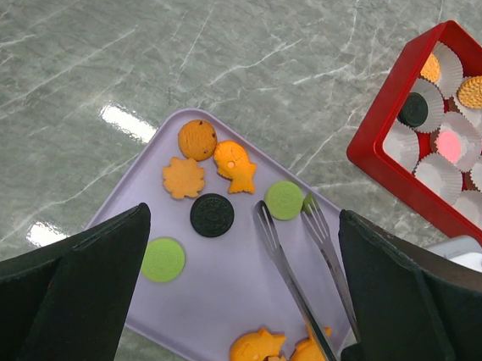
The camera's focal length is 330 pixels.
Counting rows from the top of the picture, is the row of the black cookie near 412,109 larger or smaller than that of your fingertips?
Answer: smaller
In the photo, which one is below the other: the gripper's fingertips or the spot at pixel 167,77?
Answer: the gripper's fingertips
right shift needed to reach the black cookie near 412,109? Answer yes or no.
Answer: yes
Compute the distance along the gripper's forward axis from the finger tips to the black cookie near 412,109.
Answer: 10.1 in
